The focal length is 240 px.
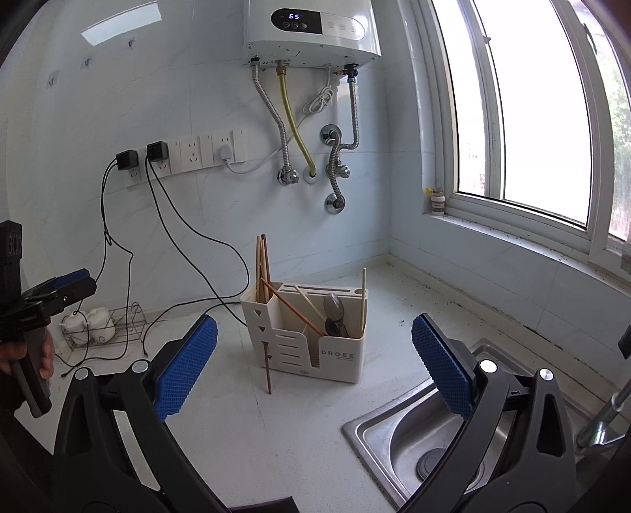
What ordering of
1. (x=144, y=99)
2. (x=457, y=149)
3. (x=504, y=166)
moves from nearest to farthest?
1. (x=144, y=99)
2. (x=504, y=166)
3. (x=457, y=149)

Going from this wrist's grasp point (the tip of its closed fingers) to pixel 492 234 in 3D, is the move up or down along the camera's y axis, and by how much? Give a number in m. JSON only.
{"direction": "up", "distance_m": 0.071}

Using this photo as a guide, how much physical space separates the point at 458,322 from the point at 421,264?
251 millimetres

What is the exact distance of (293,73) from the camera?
1.785 ft

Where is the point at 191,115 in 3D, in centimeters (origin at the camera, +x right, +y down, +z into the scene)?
(-31.0, -34.2, 49.2)

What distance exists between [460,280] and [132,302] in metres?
0.96

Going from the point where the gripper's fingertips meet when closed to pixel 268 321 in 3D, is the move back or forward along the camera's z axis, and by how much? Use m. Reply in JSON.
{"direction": "forward", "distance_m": 0.265}

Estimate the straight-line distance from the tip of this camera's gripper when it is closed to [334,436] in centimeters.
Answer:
30.9

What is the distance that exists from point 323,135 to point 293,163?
12.0 centimetres

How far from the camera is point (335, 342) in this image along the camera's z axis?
369 mm

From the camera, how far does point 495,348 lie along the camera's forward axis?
0.39 metres

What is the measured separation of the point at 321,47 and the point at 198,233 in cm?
56.6

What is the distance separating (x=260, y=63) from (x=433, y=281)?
0.79 meters

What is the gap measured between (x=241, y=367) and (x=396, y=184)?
69.6 cm

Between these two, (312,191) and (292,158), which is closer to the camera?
(292,158)

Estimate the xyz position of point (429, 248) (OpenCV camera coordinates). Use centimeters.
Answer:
(35.1, -0.2, 67.8)

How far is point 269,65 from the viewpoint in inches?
19.83

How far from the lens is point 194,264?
623 millimetres

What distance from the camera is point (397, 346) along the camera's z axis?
47.7cm

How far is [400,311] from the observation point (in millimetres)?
594

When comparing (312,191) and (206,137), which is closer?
(206,137)

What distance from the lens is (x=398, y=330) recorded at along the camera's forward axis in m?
0.53

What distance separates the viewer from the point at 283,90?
0.51 metres

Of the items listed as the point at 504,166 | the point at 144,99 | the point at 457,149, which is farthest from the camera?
the point at 457,149

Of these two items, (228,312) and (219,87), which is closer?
(219,87)

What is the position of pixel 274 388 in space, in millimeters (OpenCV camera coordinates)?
(-74, 263, 400)

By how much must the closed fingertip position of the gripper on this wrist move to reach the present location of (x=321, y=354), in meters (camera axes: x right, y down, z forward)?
(0.012, 0.143, 0.258)
